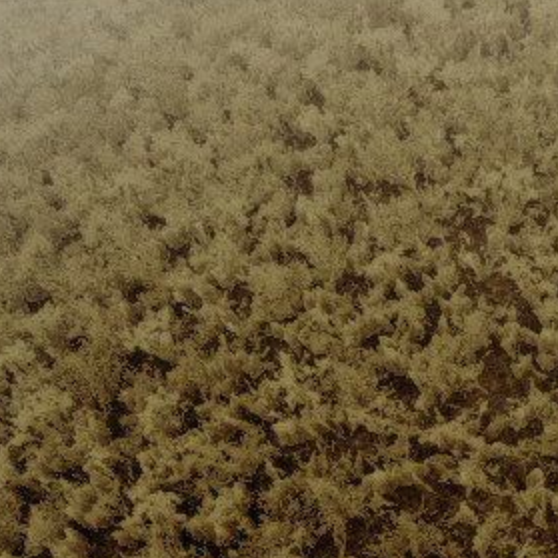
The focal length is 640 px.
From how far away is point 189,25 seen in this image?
1093 cm

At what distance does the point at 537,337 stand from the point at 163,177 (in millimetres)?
5227

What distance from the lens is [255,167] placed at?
7949 millimetres

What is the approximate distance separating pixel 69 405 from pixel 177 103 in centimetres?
489

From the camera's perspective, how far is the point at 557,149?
5783 millimetres

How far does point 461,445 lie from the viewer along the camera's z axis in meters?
4.79

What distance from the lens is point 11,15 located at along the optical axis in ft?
45.8

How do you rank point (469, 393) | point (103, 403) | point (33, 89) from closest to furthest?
1. point (469, 393)
2. point (103, 403)
3. point (33, 89)

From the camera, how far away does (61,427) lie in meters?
6.41

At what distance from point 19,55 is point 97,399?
8637 mm

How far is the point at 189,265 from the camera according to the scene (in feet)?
24.6

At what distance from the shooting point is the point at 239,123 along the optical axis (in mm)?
7692

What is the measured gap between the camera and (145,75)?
9.89m

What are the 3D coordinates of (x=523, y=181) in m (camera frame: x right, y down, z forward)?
(2.33, -0.92, 5.95)

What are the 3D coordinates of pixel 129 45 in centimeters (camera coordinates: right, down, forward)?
(-243, -385, 1089)

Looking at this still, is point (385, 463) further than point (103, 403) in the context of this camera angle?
No

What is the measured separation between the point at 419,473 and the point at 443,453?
0.28 meters

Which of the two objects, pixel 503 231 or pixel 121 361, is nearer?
pixel 503 231

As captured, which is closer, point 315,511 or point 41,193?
point 315,511

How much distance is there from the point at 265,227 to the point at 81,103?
4.68 meters

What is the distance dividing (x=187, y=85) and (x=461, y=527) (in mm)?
6940

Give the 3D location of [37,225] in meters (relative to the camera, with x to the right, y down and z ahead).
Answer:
(-3.07, -0.68, 8.48)

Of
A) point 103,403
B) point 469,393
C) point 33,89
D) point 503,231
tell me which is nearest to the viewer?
point 469,393
